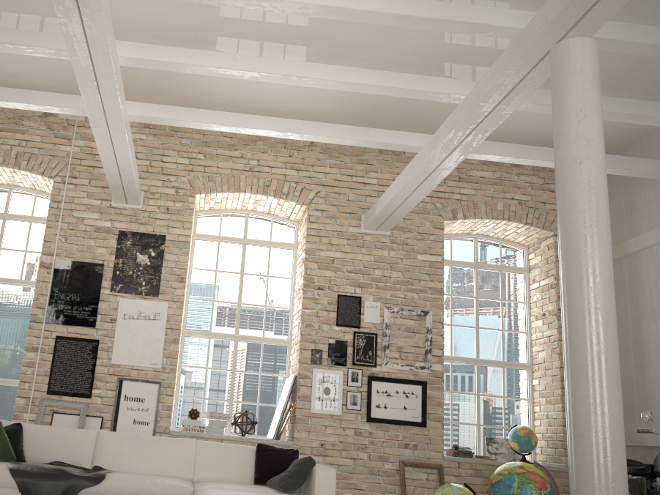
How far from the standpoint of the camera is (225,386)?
820 cm

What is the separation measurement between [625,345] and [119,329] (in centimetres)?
606

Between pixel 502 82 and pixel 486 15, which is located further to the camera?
pixel 486 15

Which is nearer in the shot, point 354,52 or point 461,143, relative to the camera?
point 461,143

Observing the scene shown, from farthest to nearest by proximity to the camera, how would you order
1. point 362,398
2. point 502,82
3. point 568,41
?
point 362,398 > point 502,82 > point 568,41

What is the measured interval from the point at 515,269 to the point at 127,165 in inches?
217

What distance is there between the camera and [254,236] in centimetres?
882

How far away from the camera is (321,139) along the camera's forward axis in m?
7.34

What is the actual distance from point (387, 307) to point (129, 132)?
381cm

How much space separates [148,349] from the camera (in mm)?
7410

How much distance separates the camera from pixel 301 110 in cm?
813

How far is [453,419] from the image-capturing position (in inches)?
344

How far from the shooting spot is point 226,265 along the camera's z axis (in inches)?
339

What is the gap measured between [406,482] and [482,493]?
34.9 inches

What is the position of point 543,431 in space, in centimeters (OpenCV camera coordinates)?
(262, 230, 868)

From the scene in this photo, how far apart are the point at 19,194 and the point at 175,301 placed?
9.01 feet

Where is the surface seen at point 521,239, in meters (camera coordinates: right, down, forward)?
(2.55, -0.11, 9.39)

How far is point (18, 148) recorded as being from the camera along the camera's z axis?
774 centimetres

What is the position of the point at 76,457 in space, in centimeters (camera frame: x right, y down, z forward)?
(-232, 194, 573)

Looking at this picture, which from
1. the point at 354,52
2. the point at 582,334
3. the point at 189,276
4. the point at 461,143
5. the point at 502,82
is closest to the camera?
the point at 582,334

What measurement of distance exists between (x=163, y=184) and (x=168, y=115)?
130cm

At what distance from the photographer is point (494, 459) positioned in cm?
797

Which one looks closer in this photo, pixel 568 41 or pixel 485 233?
pixel 568 41
